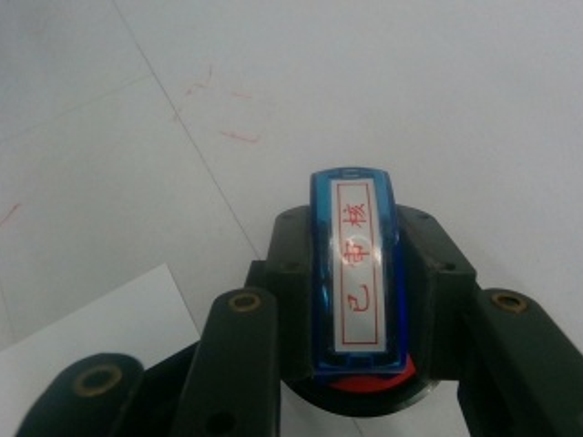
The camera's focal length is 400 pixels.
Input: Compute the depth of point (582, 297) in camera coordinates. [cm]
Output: 13.9 centimetres
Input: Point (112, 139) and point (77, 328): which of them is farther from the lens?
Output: point (112, 139)
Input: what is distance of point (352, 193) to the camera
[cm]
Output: 9.4 centimetres
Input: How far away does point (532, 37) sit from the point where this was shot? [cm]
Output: 19.2 centimetres
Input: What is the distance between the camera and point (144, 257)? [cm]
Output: 16.1 centimetres
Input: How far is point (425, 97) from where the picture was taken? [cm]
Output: 18.1 centimetres
